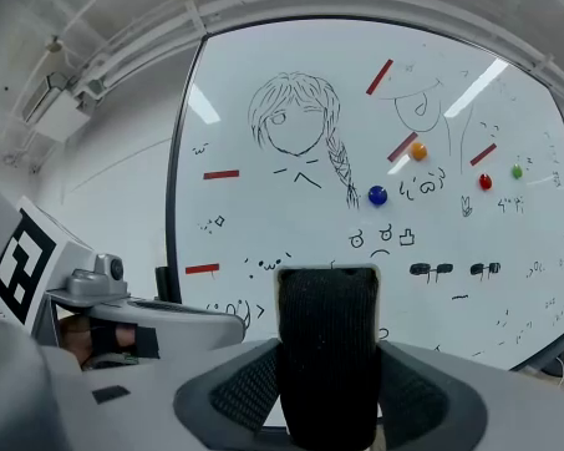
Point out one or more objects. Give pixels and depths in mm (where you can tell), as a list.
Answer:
- eraser (326, 349): 84 mm
- whiteboard (513, 287)

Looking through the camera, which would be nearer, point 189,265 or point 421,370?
point 421,370

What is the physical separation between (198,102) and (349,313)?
0.44 meters

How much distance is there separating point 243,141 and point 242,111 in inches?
2.55

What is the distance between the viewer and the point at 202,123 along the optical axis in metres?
0.34

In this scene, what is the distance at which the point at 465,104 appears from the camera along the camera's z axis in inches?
9.65

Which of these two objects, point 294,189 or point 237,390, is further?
point 294,189

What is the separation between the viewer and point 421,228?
0.24 metres

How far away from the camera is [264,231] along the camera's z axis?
0.934 feet

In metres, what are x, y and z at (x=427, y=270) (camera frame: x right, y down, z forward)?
(0.221, 0.067, 0.226)

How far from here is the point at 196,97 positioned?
0.35 m

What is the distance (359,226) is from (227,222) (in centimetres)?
20.1

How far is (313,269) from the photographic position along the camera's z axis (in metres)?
0.10

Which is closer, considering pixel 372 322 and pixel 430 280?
pixel 372 322

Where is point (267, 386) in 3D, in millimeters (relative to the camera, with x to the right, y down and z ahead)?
(-13, 87, 83)

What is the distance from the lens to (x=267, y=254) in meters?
0.28

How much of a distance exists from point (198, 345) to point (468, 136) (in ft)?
1.64

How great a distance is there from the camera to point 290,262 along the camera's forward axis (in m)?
0.27
